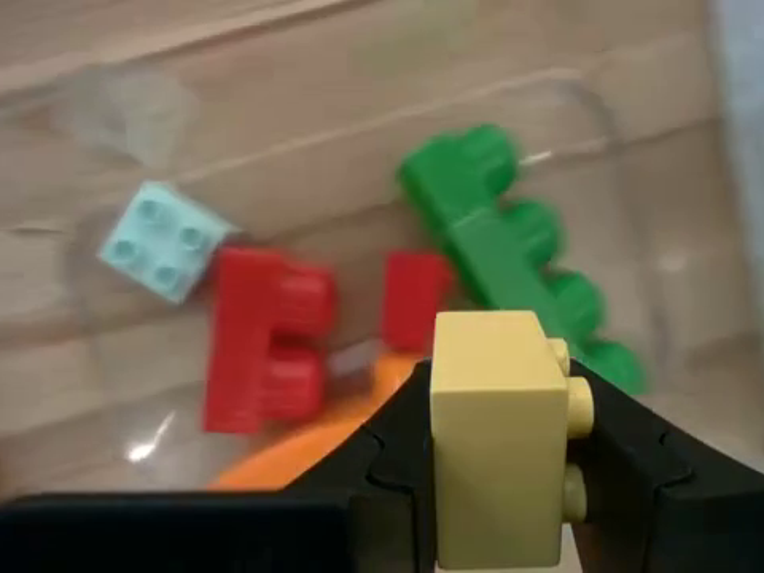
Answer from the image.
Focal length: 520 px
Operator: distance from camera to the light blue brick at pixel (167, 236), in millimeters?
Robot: Around 179 mm
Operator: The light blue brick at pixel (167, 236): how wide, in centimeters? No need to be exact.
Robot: Around 3 cm
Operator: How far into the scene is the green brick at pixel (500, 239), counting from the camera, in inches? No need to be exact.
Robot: Around 7 in
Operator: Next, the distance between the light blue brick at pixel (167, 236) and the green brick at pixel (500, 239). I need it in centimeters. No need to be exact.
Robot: Around 12 cm
